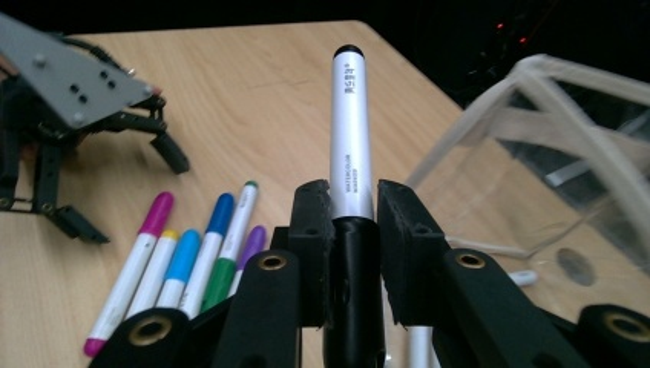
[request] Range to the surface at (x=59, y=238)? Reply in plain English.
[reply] In camera coordinates, the surface at (x=59, y=238) has a depth of 263 millimeters.
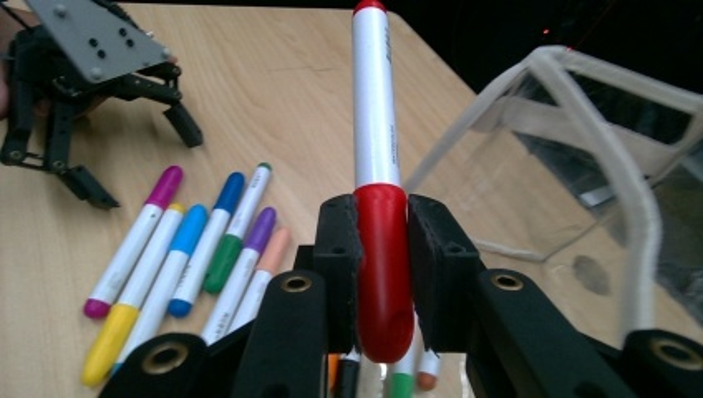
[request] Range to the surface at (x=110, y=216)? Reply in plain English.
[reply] In camera coordinates, the surface at (x=110, y=216) has a depth of 284 millimeters.
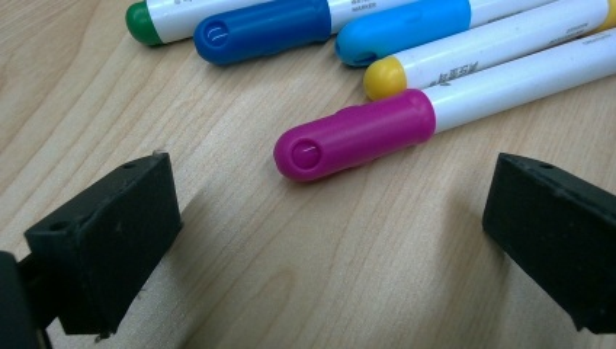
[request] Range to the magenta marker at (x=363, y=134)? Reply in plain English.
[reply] In camera coordinates, the magenta marker at (x=363, y=134) has a depth of 89 millimeters.
